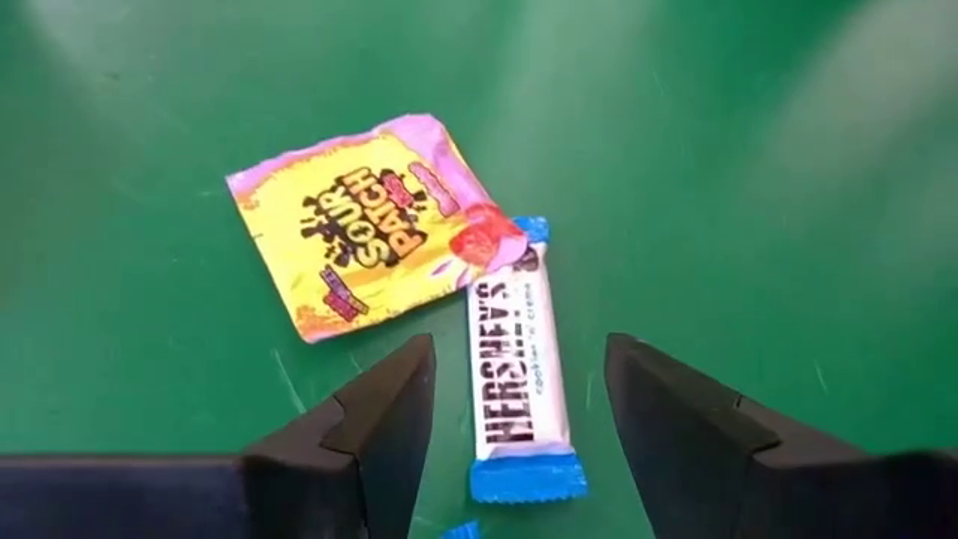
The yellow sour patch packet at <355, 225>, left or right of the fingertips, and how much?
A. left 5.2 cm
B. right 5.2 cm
A

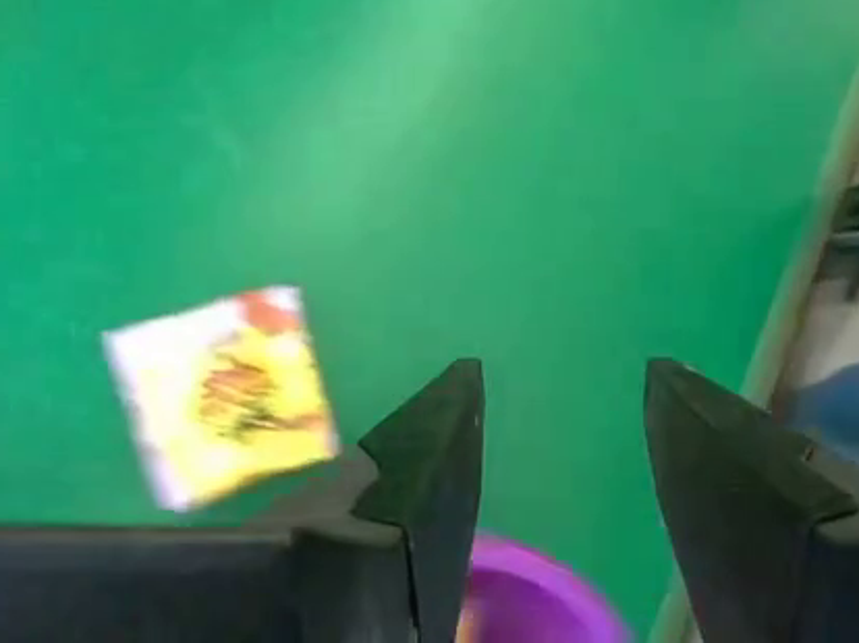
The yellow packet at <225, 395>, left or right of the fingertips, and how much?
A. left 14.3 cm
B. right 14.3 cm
A

